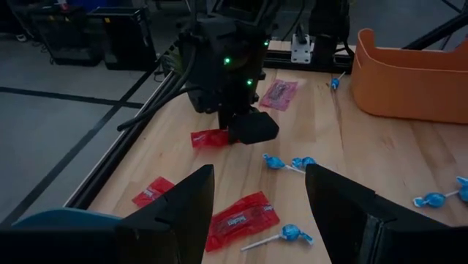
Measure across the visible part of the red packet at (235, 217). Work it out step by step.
Real size ≈ 4.6 cm
Edge pixels: (230, 206), (243, 236)
Size in pixels = √((243 - 230)² + (236 - 206)²) = 33 px
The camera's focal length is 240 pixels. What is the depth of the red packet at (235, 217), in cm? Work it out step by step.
Depth = focal length × real size / size in pixels = 240 × 4.6 / 33 = 33.5 cm
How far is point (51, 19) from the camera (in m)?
2.156
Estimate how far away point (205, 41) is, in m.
0.254
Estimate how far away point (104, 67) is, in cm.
242.0
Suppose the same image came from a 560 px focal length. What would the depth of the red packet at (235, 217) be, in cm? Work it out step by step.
Depth = focal length × real size / size in pixels = 560 × 4.6 / 33 = 78.1 cm
